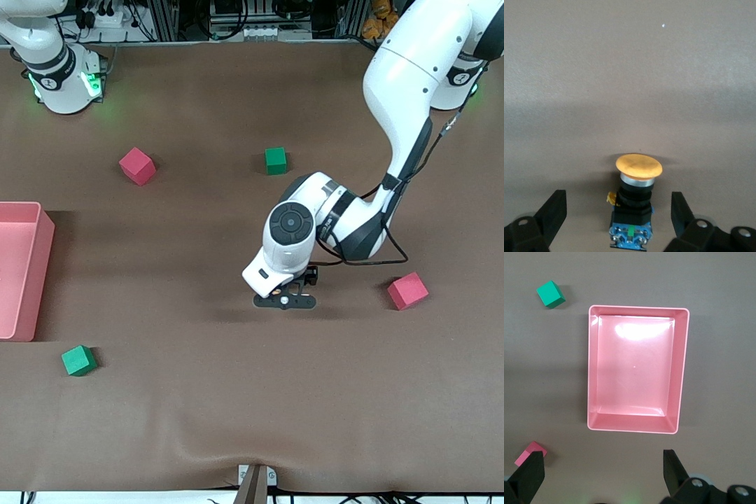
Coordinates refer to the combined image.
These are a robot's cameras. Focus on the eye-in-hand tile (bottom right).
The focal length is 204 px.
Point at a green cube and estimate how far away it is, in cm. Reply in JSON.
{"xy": [550, 294], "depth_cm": 52.6}
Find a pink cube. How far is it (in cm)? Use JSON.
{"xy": [534, 447], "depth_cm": 65.3}
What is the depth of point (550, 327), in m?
0.595
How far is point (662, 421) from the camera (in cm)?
60.6
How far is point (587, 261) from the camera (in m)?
0.555
